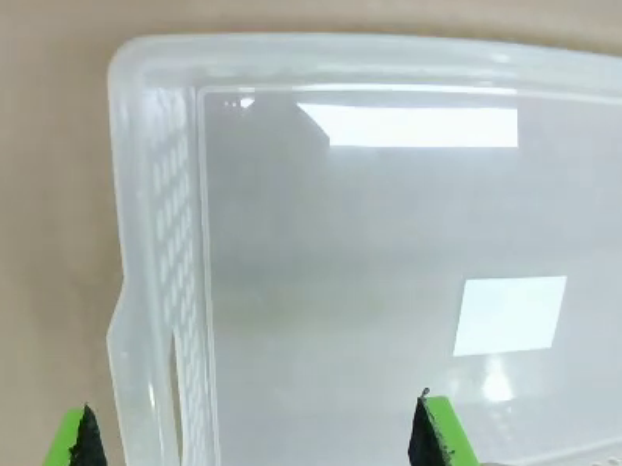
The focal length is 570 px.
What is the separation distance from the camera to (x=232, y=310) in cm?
21.3

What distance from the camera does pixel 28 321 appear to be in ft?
0.67

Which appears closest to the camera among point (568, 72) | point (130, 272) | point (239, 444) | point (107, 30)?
point (130, 272)

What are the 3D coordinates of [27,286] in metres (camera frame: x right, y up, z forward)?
(-0.108, -0.021, 0.198)

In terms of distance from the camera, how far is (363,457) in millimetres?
245

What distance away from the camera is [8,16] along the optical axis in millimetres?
167

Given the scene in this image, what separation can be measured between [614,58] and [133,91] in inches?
7.55

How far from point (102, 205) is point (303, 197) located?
73mm

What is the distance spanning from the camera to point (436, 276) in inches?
8.70

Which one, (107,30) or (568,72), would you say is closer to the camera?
(107,30)

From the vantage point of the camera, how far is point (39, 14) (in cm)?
16.9

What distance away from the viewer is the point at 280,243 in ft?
0.68

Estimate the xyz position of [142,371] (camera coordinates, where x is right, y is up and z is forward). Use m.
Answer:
(-0.042, -0.036, 0.138)

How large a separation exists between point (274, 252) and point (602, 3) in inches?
6.53

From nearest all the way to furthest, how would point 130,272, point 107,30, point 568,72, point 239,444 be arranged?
point 130,272 → point 107,30 → point 568,72 → point 239,444

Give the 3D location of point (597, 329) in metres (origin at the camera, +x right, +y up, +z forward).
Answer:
(0.137, -0.044, 0.243)

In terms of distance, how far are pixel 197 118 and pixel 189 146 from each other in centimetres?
1.0

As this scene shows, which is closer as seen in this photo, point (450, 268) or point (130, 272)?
point (130, 272)

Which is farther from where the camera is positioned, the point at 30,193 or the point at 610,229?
the point at 610,229

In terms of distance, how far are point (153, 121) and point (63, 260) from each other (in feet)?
0.32

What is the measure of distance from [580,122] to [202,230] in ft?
0.51

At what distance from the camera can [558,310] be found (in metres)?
0.24

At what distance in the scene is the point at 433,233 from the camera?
21.5 centimetres
